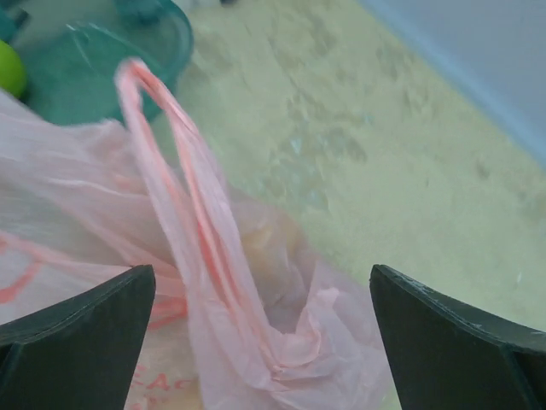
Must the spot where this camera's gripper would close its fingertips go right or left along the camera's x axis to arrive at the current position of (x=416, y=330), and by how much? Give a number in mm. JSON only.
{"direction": "right", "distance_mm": 44}

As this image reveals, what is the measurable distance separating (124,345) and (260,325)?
0.099 metres

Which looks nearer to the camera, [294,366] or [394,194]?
[294,366]

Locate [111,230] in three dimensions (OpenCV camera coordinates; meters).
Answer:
(-0.093, 0.014, 0.210)

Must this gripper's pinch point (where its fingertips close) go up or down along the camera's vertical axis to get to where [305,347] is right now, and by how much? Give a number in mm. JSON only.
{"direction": "down", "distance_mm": 54}

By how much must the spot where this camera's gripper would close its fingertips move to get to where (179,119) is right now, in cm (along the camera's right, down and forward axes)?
(-4.9, -7.7, 6.3)

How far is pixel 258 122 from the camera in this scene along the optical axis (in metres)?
0.468

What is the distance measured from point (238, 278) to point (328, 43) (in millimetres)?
438

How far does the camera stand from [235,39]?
51.8 centimetres

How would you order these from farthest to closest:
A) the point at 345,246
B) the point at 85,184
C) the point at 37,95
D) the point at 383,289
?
the point at 37,95 → the point at 345,246 → the point at 85,184 → the point at 383,289

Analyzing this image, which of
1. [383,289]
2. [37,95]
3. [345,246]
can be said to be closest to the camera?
[383,289]

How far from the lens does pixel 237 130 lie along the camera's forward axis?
46.0 centimetres

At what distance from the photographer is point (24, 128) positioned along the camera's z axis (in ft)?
0.616

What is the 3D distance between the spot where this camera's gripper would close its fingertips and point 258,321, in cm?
6.4

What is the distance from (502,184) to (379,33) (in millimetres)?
274

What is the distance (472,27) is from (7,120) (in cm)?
53.5

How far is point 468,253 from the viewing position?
0.426 metres

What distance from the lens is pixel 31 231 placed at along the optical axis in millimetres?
201

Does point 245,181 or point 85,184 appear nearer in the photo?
point 85,184

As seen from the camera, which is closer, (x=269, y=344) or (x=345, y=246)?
(x=269, y=344)

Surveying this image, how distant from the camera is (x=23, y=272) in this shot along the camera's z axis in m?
0.198

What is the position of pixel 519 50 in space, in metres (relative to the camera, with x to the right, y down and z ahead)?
(0.304, -0.189, 0.458)

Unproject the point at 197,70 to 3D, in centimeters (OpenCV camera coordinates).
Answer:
(-10.0, -17.8, 49.1)

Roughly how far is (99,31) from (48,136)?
38.1 cm

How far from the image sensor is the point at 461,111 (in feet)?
1.660

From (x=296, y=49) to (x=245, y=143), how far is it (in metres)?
0.170

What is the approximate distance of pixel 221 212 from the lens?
0.671 ft
